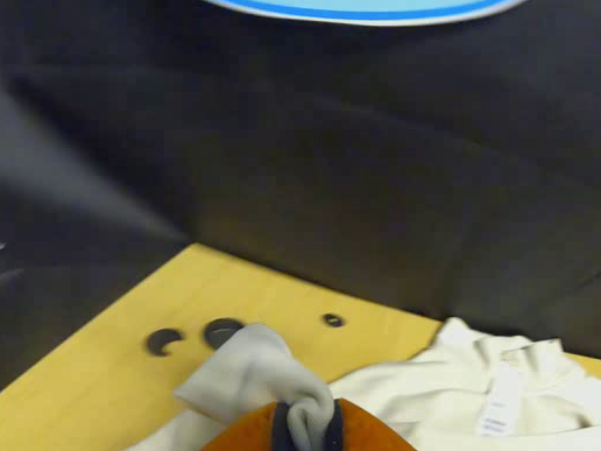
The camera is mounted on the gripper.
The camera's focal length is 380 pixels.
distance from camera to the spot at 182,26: 26.3cm
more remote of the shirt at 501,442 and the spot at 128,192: the spot at 128,192
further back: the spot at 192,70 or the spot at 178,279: the spot at 178,279
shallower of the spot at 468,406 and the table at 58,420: the table at 58,420
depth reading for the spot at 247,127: 31.4cm
